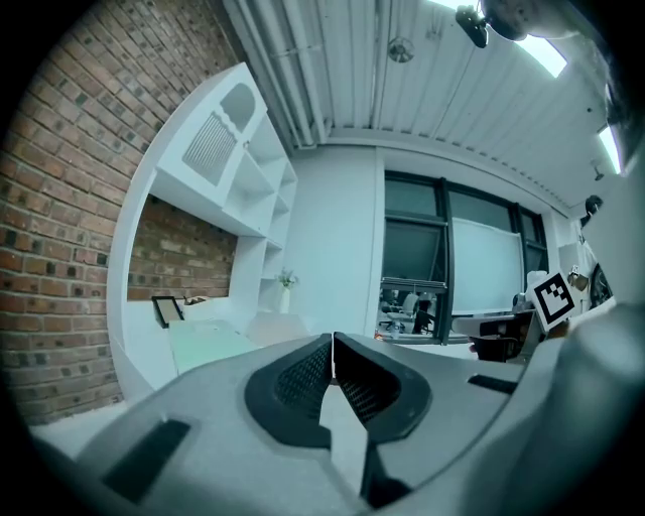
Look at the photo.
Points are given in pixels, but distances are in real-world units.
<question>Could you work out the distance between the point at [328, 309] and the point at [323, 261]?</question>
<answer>Roughly 462mm.</answer>
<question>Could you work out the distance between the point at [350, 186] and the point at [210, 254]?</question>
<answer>Roughly 1452mm.</answer>
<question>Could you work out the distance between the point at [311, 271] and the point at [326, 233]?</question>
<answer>Roughly 405mm.</answer>
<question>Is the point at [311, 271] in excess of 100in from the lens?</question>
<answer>nope</answer>
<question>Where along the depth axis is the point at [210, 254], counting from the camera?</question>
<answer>Somewhere near 811mm.</answer>
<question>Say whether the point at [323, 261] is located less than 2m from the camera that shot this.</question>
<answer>yep</answer>
